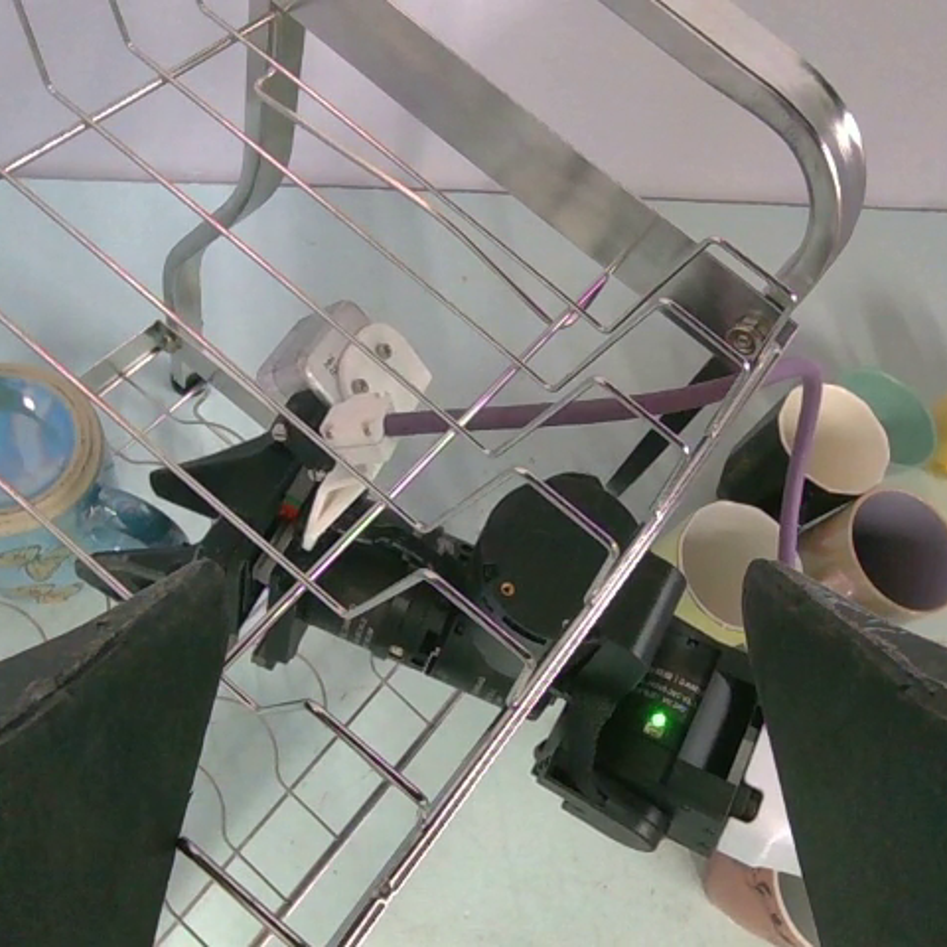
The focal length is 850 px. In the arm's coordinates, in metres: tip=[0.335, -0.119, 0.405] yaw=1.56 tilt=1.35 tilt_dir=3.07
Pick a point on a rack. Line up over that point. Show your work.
Rack: pixel (304, 788)
Spot straight below the gripper: (319, 797)
Gap right in the image ≈ -0.009 m
Gap up in the image ≈ 0.005 m
Image right, in the arm's axes = (cos(yaw), sin(yaw)) = (cos(1.56), sin(1.56)) = (0.011, 1.000)
Image up, in the arm's axes = (-sin(yaw), cos(yaw)) = (-1.000, 0.011)
Move = gap right × image right + gap up × image up = -0.009 × (0.011, 1.000) + 0.005 × (-1.000, 0.011) = (-0.005, -0.009) m
Target = tip + move = (0.335, -0.119) + (-0.005, -0.009) = (0.330, -0.128) m
Distance to move = √((-0.005)² + (-0.009)²) = 0.010 m
Lined up before the move (within 0.02 m)? 0.010 < 0.02, so yes
